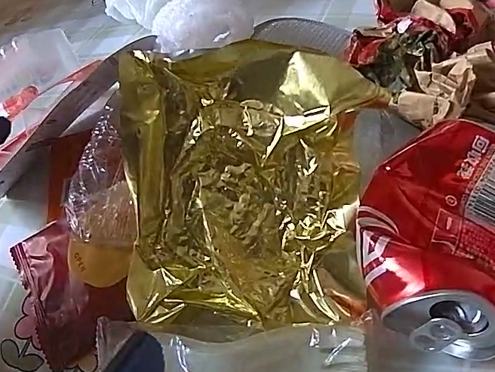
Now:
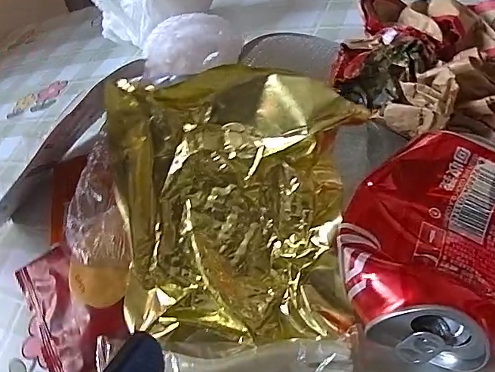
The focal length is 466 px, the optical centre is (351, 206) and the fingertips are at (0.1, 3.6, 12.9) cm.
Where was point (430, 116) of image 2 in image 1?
[446, 105]
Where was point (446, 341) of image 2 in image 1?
[463, 328]
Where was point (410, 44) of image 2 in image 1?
[425, 34]
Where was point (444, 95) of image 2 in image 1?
[461, 85]
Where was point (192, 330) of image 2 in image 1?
[199, 312]
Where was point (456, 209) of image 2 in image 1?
[472, 197]
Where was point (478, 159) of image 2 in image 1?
out of view
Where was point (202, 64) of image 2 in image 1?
[215, 42]
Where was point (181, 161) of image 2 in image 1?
[196, 137]
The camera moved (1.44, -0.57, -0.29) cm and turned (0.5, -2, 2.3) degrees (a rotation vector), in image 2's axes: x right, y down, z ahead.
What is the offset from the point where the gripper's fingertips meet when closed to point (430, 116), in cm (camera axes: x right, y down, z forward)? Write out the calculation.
Match in image 1: (446, 105)
Lens distortion: small
With the camera's turn undone = (446, 105) rotated by (-0.5, 2, -2.3) degrees = (459, 104)
Shift in x = 459 - 430 = 29 px
Pixels from centre = 459 - 351 = 108 px
Depth = (focal length × move right - pixels from centre × move ahead) / shift = (466 × 1.44 - 108 × (-0.29)) / 29 = (671.04 - (-31.32)) / 29 = 702.36 / 29 = 24.2 cm
Right of the camera = (x - centre x) × depth / focal length = (430 - 351) × 24.2 / 466 = 4.1 cm
Down from the camera = (y - centre y) × depth / focal length = (116 - 206) × 24.2 / 466 = -4.7 cm
Offset = (right, down, depth) - fingertips = (4.1, -4.7, 24.2) - (0.1, 3.6, 12.9) = (4.0, -8.3, 11.3) cm
Between the fingers? no
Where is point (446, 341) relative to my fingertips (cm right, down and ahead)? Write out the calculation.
Match in image 1: (463, 328)
Lens distortion: small
With the camera's turn undone = (463, 328) rotated by (-0.5, 2, -2.3) degrees = (486, 329)
Shift in x = 486 - 446 = 40 px
Pixels from centre = 486 - 351 = 135 px
Depth = (focal length × move right - pixels from centre × move ahead) / shift = (466 × 1.44 - 135 × (-0.29)) / 40 = (671.04 - (-39.15)) / 40 = 710.19 / 40 = 17.8 cm
Right of the camera ≈ 3.8 cm
Down from the camera ≈ 5.4 cm
Offset = (right, down, depth) - fingertips = (3.8, 5.4, 17.8) - (0.1, 3.6, 12.9) = (3.7, 1.8, 4.9) cm
Between the fingers? no
